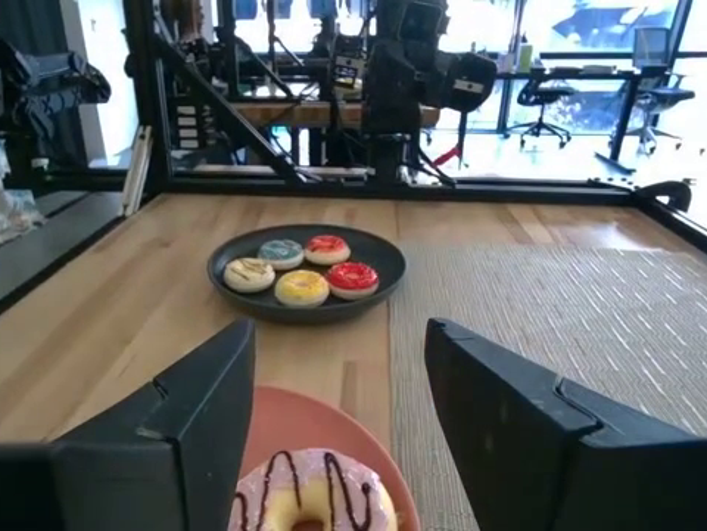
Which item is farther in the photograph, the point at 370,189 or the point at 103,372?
the point at 370,189

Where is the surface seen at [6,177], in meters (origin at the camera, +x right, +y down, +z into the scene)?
(-0.583, -0.148, 0.743)

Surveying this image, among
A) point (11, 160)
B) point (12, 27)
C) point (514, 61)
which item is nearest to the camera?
point (11, 160)

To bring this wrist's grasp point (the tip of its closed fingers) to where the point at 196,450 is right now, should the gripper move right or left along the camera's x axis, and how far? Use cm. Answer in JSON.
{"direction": "left", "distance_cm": 2.0}

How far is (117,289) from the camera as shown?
45.6cm

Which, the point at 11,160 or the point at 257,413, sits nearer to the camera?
the point at 257,413

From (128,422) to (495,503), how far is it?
60mm

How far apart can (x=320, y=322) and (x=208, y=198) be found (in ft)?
1.300

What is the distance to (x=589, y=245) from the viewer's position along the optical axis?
1.949ft

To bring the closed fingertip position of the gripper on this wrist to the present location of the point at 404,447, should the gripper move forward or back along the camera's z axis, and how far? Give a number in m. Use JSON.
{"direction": "forward", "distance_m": 0.185}

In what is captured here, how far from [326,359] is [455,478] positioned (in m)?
0.132

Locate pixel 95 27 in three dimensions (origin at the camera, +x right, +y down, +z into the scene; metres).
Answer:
(-1.844, -1.702, 3.218)

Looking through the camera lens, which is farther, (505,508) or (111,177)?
(111,177)

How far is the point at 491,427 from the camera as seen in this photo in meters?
0.081

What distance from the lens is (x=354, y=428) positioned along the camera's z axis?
27.0 centimetres

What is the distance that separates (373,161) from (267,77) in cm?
145.6

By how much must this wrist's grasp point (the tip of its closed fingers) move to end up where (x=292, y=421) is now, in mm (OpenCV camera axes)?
(-37, 77, 180)

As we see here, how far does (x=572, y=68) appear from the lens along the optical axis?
4241mm

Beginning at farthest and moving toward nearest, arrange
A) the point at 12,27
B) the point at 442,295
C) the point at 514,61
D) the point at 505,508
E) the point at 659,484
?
the point at 514,61 > the point at 12,27 > the point at 442,295 > the point at 505,508 > the point at 659,484

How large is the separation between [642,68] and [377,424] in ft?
16.290

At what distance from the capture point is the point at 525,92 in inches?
174.91

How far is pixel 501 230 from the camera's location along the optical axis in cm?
62.6

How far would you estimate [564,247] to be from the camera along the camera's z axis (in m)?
0.587

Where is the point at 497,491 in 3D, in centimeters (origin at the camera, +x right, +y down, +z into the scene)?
(2.3, 3.7, 8.0)

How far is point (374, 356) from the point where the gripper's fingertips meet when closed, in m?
0.273

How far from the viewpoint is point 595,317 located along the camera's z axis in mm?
443

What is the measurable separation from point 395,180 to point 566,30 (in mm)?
4413
